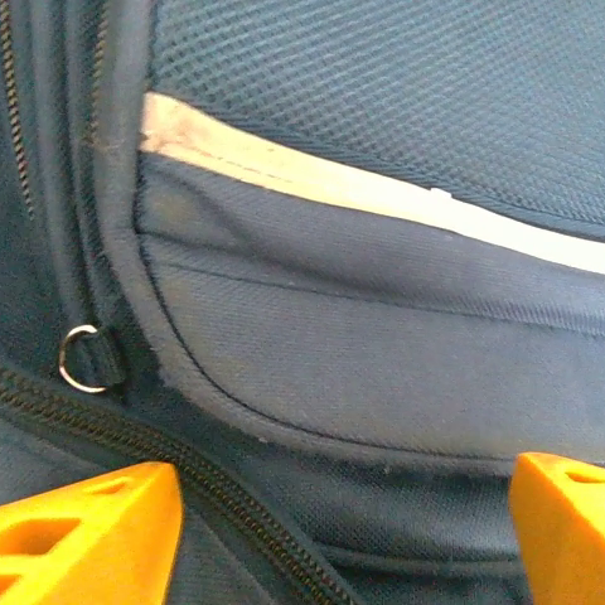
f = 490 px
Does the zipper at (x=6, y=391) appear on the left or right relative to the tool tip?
left
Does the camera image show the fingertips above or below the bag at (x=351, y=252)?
below
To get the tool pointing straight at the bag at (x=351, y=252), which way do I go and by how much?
right: 0.1 inches, up: 1.6 inches
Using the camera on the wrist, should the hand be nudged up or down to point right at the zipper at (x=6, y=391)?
up
